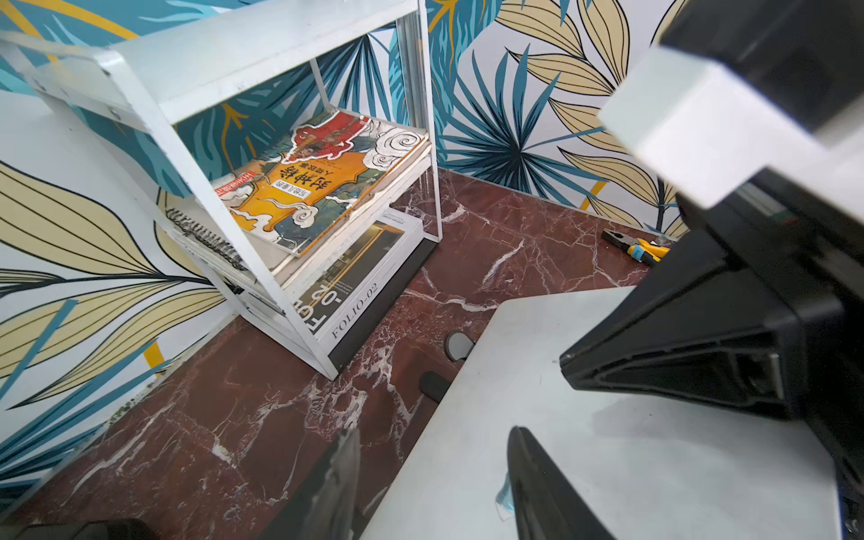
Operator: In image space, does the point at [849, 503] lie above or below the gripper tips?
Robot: Below
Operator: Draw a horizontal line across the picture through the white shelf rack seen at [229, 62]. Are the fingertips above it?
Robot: No
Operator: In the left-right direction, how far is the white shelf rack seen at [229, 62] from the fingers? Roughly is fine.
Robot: 6in to the left
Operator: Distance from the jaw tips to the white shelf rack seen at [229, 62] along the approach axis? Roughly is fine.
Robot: About 7in
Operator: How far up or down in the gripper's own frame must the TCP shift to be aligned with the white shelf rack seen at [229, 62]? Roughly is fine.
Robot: 4in up
